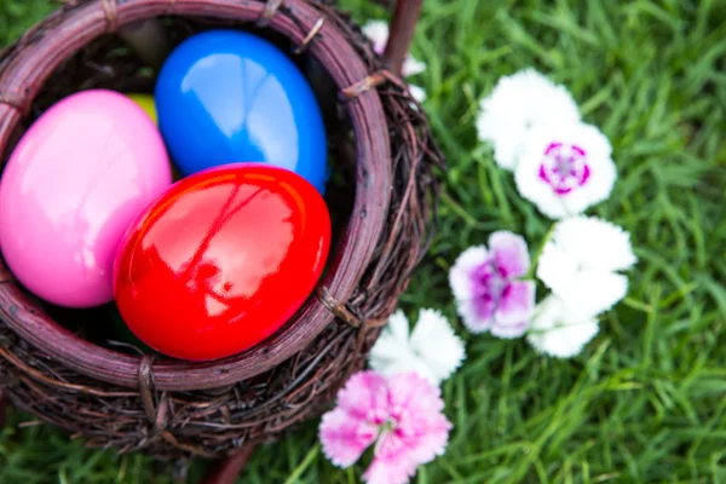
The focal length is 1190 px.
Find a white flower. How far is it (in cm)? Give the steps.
Location: (522, 113)
Endpoints: (482, 139), (562, 86)
Span in pixels = √((562 − 482)² + (139 − 86)²) = 96 px
Physical span ≈ 2.9 cm
Depth = focal length × physical span / span in pixels = 1190 × 2.9 / 96 = 35.9 cm
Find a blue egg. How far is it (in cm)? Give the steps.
Location: (238, 107)
Endpoints: (161, 70), (326, 148)
Span in pixels = √((326 − 161)² + (148 − 70)²) = 183 px
Physical span ≈ 4.8 cm
Depth = focal length × physical span / span in pixels = 1190 × 4.8 / 183 = 31.2 cm
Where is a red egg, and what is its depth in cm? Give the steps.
Location: (223, 260)
Endpoints: (128, 323), (320, 195)
Span in pixels = √((320 − 128)² + (323 − 195)²) = 231 px
Physical span ≈ 5.7 cm
Depth = focal length × physical span / span in pixels = 1190 × 5.7 / 231 = 29.4 cm
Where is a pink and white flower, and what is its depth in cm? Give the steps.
Location: (495, 286)
Endpoints: (494, 232), (495, 335)
Span in pixels = √((495 − 494)² + (335 − 232)²) = 103 px
Physical span ≈ 3.1 cm
Depth = focal length × physical span / span in pixels = 1190 × 3.1 / 103 = 35.8 cm
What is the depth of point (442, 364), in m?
0.346
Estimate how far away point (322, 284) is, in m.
0.302
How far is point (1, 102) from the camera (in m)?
0.303
